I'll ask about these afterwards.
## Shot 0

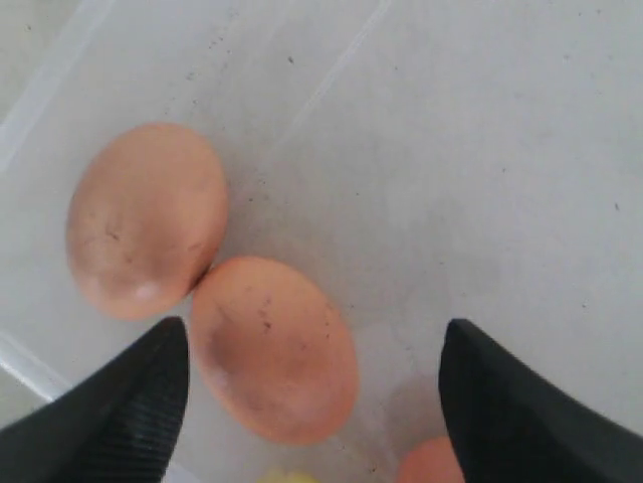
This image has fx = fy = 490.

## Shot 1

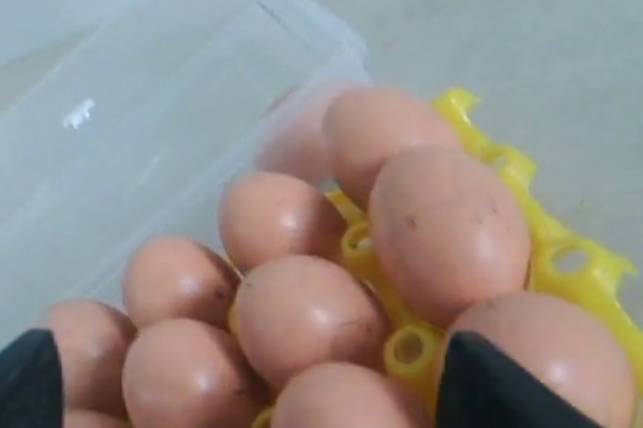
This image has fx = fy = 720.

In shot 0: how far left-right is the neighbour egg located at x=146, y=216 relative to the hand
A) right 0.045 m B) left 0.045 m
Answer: B) left 0.045 m
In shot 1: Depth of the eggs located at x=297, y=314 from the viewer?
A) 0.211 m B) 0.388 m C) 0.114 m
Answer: A) 0.211 m
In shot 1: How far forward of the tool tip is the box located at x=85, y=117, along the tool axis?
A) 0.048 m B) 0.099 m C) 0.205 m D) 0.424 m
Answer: D) 0.424 m
